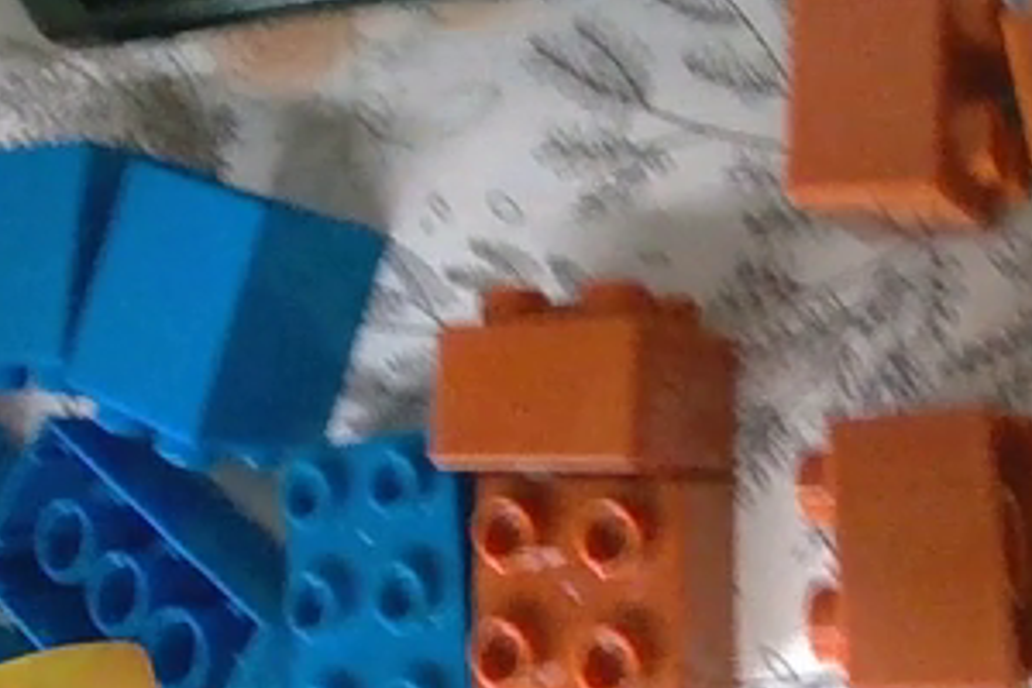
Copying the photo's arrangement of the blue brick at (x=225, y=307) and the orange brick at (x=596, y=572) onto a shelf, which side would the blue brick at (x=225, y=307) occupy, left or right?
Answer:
left
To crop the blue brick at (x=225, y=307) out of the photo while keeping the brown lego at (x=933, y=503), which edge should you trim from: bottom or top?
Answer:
top
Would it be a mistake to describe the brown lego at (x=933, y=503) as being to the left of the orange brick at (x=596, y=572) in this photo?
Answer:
yes
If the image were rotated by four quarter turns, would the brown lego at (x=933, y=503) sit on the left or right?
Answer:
right
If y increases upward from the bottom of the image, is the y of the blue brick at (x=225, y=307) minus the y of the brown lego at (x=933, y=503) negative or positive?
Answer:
positive
